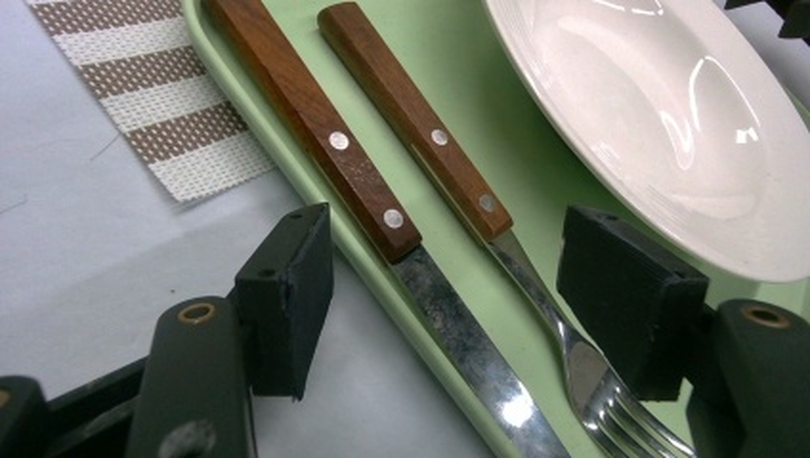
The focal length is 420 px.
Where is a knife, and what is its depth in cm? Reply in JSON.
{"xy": [281, 77], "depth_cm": 11.9}
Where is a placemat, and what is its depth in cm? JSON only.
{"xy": [123, 39], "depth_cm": 11.9}
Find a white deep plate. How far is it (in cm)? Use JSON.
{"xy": [661, 100], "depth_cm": 22.7}
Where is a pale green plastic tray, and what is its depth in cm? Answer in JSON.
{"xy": [436, 33], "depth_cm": 17.8}
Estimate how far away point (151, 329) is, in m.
0.09
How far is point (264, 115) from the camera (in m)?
0.12
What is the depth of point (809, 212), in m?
0.18
